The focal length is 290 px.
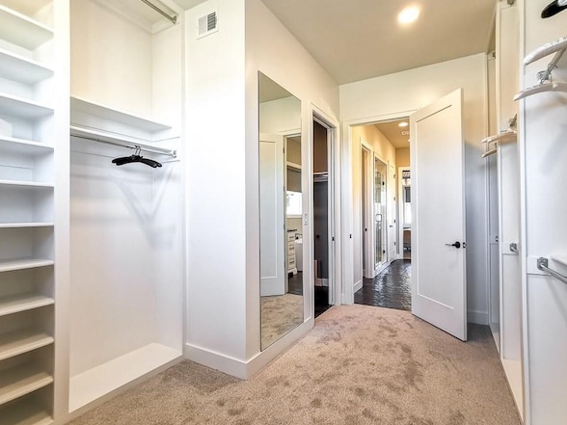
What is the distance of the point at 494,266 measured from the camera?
2946 millimetres

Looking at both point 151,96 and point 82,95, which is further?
point 151,96

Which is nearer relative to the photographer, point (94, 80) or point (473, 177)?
point (94, 80)

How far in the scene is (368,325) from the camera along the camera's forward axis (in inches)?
119

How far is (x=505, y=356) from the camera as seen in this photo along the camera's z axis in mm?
2186

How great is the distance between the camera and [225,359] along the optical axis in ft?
7.15

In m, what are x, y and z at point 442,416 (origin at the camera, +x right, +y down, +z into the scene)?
(0.91, 1.18, 1.63)

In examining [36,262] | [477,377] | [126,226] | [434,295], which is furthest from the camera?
[434,295]

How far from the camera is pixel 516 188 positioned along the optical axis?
2.17 m

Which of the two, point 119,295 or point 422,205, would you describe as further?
point 422,205

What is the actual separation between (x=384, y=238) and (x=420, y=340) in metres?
3.89

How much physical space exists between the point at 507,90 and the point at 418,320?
2.33 metres

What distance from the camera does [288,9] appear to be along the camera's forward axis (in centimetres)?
239

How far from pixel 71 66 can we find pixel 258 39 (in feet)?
4.43

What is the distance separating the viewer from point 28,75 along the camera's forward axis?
1703mm

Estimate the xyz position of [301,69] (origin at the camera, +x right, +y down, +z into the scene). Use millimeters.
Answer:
(182, -1417, 2897)

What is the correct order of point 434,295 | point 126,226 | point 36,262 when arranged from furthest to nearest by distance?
1. point 434,295
2. point 126,226
3. point 36,262

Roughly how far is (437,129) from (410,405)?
2.47 meters

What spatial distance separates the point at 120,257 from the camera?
238 centimetres

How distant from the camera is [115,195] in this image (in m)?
2.35

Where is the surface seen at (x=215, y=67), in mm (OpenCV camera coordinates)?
(-520, -1113, 2269)

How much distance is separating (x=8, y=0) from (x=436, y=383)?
350 centimetres

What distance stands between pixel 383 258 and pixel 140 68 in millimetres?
5531
